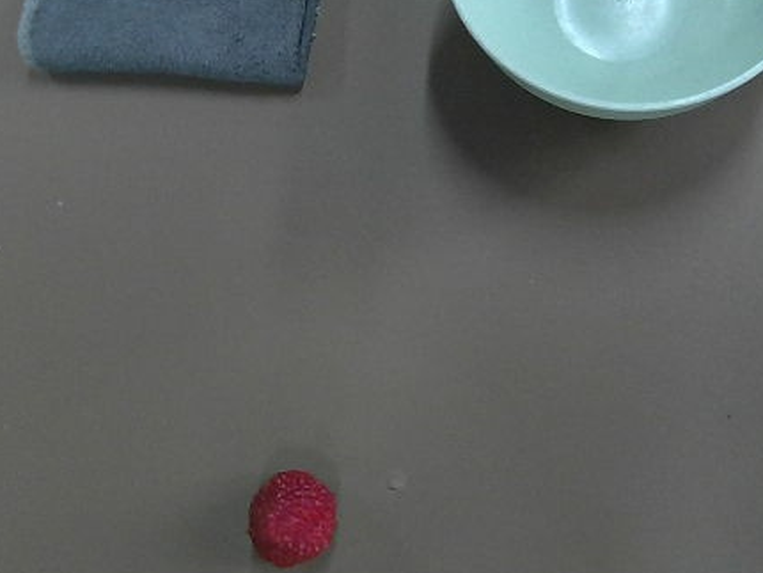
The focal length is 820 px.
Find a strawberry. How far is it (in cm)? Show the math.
Pixel: (291, 520)
Edges: (249, 518), (336, 518)
Size in pixels = 336 - 249 = 87 px
Physical size: about 2.9 cm
Depth = focal length * physical size / size in pixels = 820 * 2.9 / 87 = 27.3 cm
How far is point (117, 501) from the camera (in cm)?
31.2
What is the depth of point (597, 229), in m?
0.319
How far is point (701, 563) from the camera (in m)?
0.289
